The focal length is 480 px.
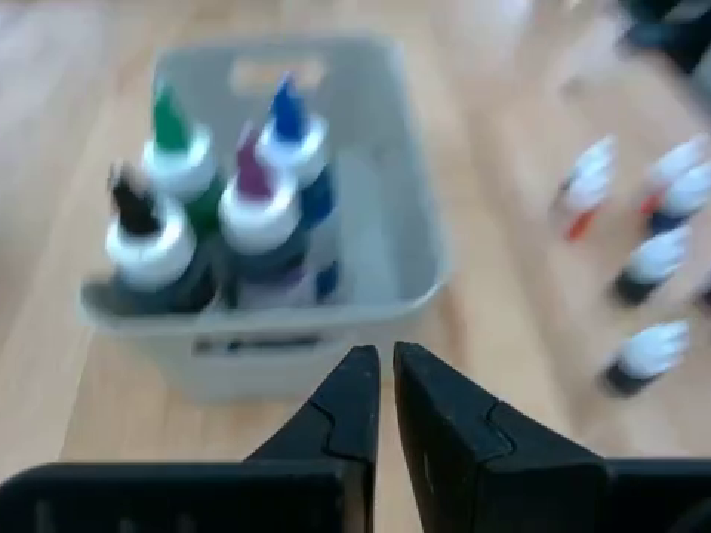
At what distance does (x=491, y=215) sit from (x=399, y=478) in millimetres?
171

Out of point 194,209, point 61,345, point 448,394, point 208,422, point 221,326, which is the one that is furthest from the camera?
point 61,345

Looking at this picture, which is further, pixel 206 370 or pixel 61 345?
pixel 61 345

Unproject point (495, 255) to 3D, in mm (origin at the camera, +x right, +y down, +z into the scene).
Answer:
(82, -6, 286)

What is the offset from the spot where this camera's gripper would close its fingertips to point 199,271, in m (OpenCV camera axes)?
(-0.066, -0.018, 0.072)

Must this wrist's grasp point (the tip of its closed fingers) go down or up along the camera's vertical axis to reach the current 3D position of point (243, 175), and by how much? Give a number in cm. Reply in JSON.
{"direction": "up", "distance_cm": 5.3}

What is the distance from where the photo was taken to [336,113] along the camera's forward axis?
318 millimetres

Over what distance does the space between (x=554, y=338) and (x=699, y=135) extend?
22.3 cm

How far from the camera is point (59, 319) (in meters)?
0.255

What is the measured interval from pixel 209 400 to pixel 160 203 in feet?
0.326

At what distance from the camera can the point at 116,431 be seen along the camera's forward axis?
218 mm

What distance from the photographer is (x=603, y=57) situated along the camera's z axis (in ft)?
1.386

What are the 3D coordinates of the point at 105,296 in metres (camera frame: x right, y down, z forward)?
(-0.096, 0.012, 0.180)

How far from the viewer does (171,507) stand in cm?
3.5

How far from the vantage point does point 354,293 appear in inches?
10.41

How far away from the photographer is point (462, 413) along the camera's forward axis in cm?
7.1

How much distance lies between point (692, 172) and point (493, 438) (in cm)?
27.5

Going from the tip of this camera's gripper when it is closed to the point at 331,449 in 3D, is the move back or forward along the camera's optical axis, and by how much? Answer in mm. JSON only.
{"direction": "back", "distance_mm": 50}

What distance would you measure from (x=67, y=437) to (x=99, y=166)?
0.640 feet

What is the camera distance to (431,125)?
1.186 ft

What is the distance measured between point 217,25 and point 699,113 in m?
0.419

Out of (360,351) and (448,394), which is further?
(360,351)

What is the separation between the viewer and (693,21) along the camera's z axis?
2.012 feet

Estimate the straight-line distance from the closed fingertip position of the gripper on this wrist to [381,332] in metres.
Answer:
0.070

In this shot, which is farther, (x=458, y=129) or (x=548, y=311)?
(x=458, y=129)

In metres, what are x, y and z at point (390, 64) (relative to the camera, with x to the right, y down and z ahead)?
(0.020, -0.116, 0.277)

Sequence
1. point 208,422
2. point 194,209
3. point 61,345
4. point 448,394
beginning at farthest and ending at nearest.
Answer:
point 61,345, point 208,422, point 194,209, point 448,394
